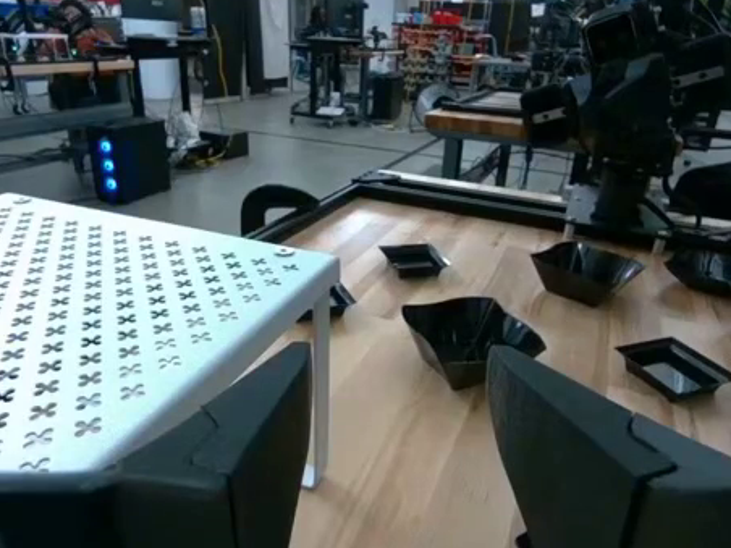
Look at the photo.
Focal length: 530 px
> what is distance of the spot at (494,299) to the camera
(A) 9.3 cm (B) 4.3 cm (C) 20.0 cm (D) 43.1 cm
(D)
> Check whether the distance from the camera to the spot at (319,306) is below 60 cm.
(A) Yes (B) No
(A)
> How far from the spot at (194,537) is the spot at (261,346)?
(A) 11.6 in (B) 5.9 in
(B)
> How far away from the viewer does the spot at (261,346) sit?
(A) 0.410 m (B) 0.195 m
(B)
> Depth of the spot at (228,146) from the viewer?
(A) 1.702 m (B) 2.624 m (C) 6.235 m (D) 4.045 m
(D)
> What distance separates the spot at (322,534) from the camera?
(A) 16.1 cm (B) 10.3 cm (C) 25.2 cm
(C)
